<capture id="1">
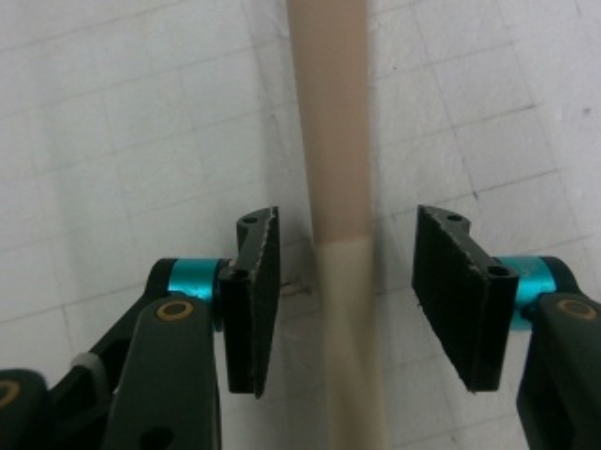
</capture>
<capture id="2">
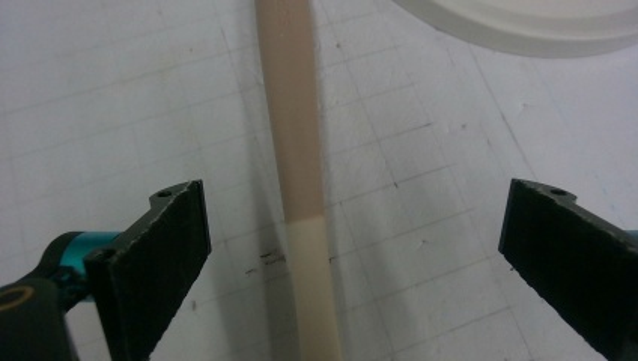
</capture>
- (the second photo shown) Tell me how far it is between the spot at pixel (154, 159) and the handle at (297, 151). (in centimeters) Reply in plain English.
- Straight-line distance, the spot at pixel (154, 159) to the handle at (297, 151): 5.9 cm.
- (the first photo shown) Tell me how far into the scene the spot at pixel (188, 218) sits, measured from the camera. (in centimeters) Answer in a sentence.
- The spot at pixel (188, 218) is at a depth of 11.2 cm.
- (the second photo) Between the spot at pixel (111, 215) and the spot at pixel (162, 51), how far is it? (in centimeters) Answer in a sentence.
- The segment joining the spot at pixel (162, 51) and the spot at pixel (111, 215) has a length of 7.2 cm.
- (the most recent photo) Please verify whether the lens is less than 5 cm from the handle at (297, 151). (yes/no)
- No.
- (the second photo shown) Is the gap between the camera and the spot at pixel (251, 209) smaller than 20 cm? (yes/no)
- Yes.
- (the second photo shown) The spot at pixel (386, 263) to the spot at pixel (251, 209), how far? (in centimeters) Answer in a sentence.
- A straight line from the spot at pixel (386, 263) to the spot at pixel (251, 209) would be 5.5 cm long.
